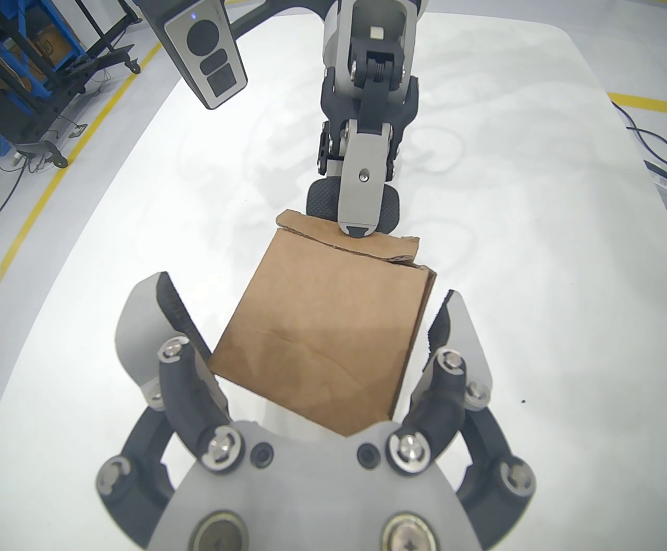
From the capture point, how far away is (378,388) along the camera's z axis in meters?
0.097

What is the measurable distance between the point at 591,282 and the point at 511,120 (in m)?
0.194

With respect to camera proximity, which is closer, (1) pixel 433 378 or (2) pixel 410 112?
(1) pixel 433 378

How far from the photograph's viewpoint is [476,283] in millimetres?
193

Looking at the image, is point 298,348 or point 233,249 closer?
point 298,348

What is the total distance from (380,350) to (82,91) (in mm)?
2951

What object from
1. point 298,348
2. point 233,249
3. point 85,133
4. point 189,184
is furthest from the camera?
point 85,133

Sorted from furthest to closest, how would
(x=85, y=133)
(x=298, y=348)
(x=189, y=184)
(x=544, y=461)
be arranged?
(x=85, y=133) → (x=189, y=184) → (x=544, y=461) → (x=298, y=348)

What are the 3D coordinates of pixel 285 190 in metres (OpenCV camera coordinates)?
(-0.033, -0.090, 0.252)

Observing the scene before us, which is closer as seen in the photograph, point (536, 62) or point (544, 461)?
point (544, 461)

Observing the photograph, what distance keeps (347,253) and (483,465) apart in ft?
0.312

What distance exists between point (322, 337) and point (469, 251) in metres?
0.166

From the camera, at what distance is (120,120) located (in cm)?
150.3

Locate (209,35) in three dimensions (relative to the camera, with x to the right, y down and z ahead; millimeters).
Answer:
(-55, -124, 118)

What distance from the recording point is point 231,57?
13.6 centimetres

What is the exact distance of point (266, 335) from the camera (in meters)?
0.109

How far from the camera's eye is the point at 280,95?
1.044 ft

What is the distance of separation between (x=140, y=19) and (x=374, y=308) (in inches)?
160.23

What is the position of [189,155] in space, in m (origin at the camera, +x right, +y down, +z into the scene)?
(-0.154, -0.149, 0.292)

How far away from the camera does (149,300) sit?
0.086 meters

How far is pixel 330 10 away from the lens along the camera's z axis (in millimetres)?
135

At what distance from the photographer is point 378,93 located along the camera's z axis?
4.24 inches

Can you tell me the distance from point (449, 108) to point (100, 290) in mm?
417
